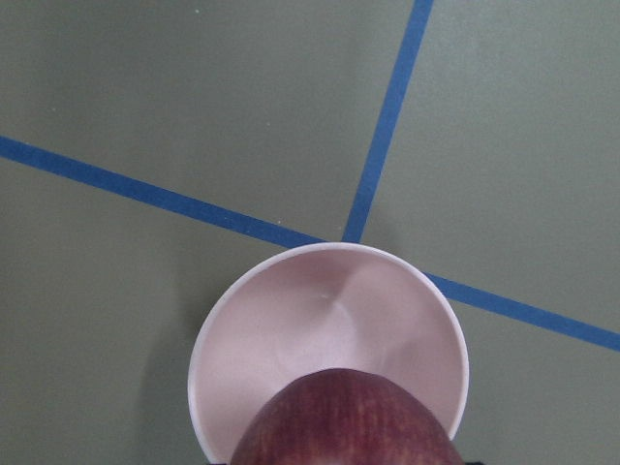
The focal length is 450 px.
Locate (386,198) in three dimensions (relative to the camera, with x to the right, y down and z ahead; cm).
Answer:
(4.2, -2.0, 24.6)

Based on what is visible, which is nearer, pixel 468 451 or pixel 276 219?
pixel 276 219

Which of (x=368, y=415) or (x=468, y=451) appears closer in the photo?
(x=368, y=415)

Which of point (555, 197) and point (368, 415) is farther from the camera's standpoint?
point (555, 197)

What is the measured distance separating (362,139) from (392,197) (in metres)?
0.035

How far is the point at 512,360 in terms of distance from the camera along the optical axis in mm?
262

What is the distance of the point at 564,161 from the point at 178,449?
0.883ft

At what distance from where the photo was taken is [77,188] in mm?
230

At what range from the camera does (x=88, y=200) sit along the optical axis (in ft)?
0.759

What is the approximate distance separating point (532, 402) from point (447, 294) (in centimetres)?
8.6

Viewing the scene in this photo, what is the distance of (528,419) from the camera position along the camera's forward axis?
26.7 cm

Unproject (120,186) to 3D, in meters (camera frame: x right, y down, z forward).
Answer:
(-0.098, -0.025, 0.232)

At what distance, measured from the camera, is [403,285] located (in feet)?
0.688

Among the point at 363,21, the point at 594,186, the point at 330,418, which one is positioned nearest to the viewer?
the point at 330,418

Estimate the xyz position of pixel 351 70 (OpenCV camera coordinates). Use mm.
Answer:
(22, -87, 238)

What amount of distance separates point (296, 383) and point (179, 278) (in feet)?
0.351

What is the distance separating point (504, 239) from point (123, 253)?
0.209 meters

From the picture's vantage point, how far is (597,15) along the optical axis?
9.78 inches

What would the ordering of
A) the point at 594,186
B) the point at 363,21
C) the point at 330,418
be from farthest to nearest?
1. the point at 594,186
2. the point at 363,21
3. the point at 330,418

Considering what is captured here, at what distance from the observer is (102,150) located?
23.0 cm

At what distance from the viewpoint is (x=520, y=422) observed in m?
0.266

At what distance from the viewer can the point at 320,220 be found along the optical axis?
244 millimetres
